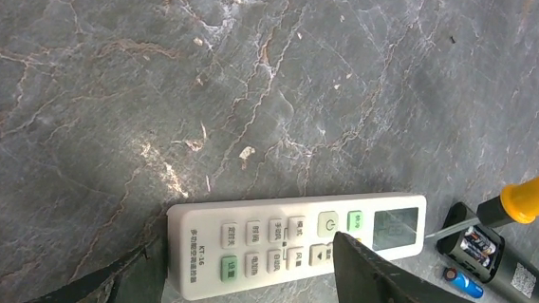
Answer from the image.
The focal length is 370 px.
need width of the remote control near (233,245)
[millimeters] about 36 millimeters
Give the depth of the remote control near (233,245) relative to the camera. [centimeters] about 15.0 centimeters
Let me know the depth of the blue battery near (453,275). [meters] about 0.261 meters
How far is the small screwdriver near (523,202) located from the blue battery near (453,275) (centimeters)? about 11.2 centimeters
